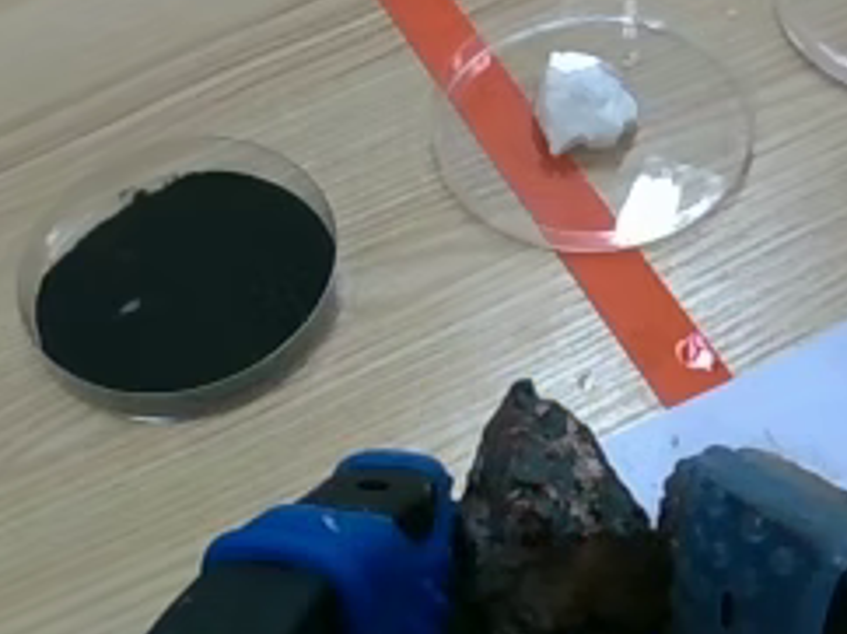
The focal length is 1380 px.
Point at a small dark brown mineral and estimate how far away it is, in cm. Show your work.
Location: (554, 551)
Edge pixels: (456, 558), (666, 558)
Span in the image = 666 − 456 = 210 px
Physical span ≈ 2.1 cm
Distance from the camera = focal length × physical span ÷ span in the image = 1380 × 2.1 ÷ 210 = 13.8 cm
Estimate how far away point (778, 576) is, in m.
0.118
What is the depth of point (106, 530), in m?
0.345
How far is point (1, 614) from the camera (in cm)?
33.6
